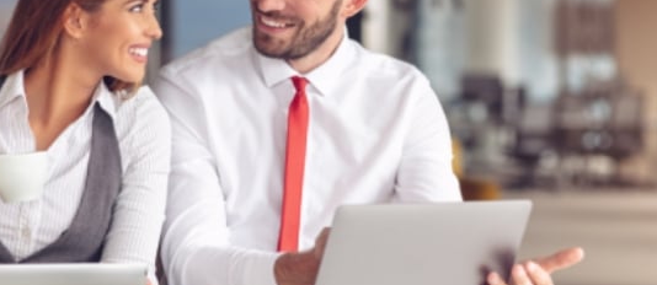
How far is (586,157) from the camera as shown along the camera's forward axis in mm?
17803

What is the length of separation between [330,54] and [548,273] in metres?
0.74

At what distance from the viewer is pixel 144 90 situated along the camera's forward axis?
8.97 feet

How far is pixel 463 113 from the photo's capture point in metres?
17.4

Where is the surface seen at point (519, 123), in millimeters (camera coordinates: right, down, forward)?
(1979, -197, 17145)

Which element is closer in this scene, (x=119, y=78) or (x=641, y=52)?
(x=119, y=78)

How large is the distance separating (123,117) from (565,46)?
18339mm

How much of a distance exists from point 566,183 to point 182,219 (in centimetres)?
1543

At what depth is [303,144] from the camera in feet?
9.32

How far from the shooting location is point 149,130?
2.70m

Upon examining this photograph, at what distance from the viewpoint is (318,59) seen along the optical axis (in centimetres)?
291

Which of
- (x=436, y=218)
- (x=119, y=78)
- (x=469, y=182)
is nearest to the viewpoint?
(x=436, y=218)

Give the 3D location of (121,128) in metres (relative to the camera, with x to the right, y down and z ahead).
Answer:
(-0.33, -0.02, 2.68)

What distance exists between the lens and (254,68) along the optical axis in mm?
2924

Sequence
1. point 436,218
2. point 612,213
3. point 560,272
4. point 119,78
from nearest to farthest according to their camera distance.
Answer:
point 436,218, point 119,78, point 560,272, point 612,213

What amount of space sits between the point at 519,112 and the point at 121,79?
48.9 ft

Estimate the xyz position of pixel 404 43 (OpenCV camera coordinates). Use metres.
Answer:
(0.67, -0.88, 14.71)

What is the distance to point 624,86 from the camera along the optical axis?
18704 millimetres

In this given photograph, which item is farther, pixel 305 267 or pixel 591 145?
pixel 591 145

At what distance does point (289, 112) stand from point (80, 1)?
42 cm

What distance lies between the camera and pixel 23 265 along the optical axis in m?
2.06

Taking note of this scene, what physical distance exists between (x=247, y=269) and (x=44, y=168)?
17.6 inches

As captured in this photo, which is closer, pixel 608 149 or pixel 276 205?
pixel 276 205
